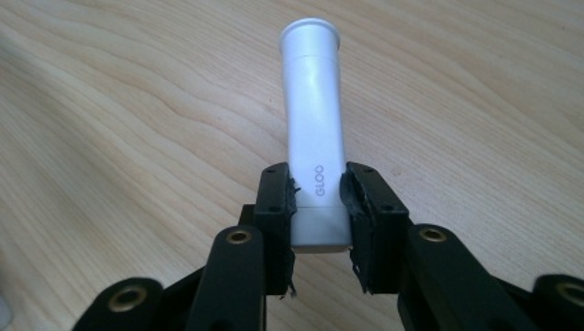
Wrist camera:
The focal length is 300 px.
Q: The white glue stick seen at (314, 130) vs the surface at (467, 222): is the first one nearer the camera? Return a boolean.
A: True
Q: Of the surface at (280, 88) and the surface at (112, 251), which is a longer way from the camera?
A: The surface at (280, 88).
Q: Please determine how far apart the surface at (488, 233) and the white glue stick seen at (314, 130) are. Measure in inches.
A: Around 4.0 in.
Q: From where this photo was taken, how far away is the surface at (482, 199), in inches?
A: Around 5.7 in.
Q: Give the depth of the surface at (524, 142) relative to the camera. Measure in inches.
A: Around 6.2 in.
